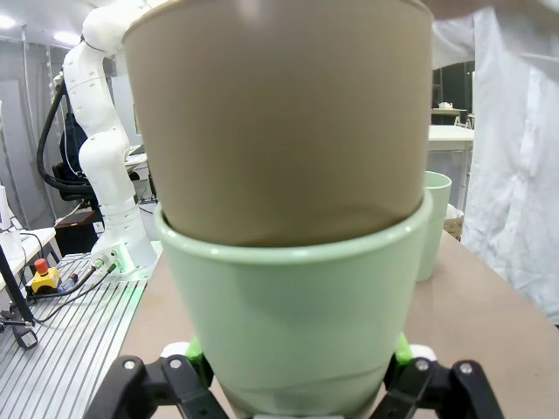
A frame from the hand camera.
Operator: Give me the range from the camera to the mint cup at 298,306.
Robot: about 2.5 inches
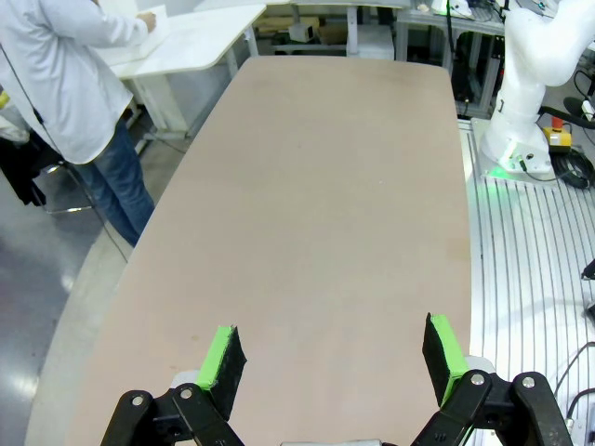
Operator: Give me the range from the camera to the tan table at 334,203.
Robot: about 23.9 inches
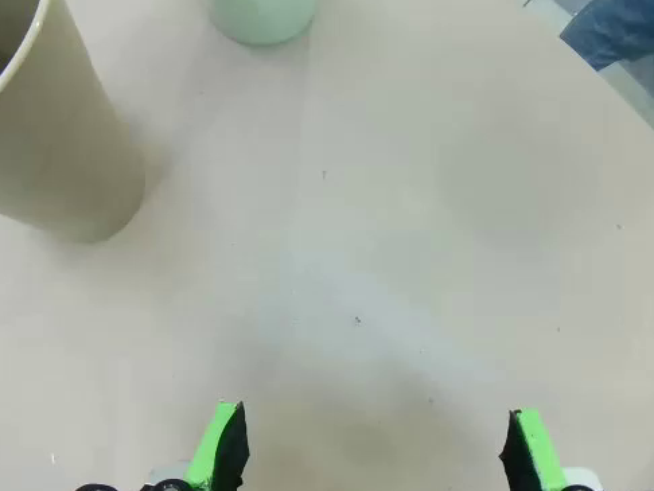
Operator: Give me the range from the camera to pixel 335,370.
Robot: about 9.6 inches
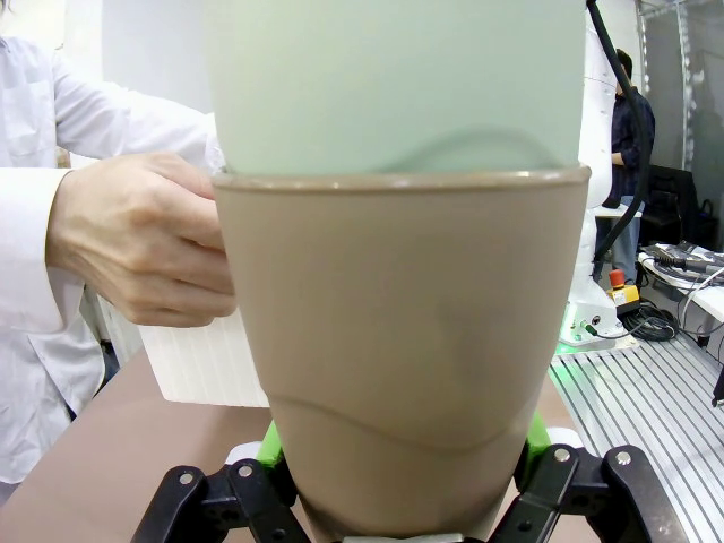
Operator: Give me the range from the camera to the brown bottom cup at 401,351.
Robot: about 2.6 inches
